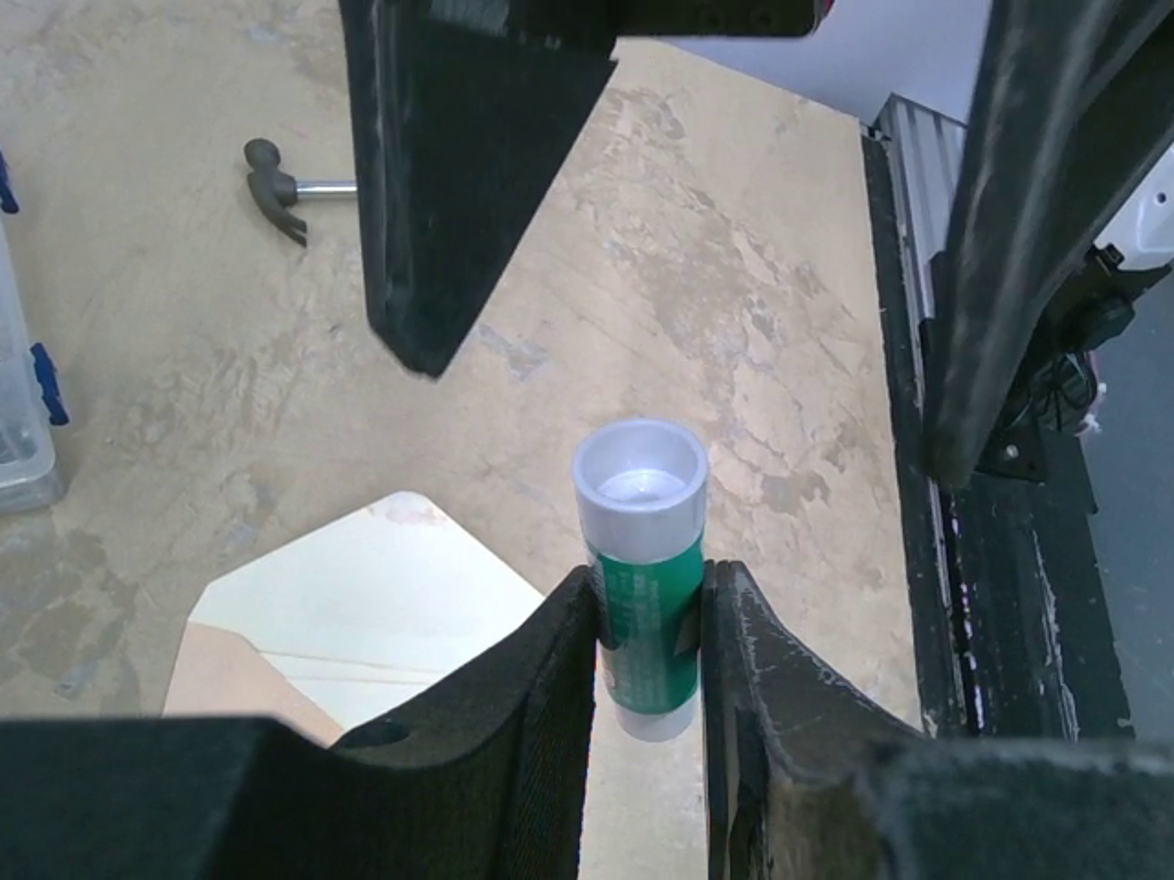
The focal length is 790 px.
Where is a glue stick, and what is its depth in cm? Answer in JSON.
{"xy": [642, 462], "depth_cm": 12.6}
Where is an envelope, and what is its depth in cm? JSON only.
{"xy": [354, 615], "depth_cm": 35.0}
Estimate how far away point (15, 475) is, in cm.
29.7
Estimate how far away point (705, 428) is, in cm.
47.7
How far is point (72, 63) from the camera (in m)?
0.437
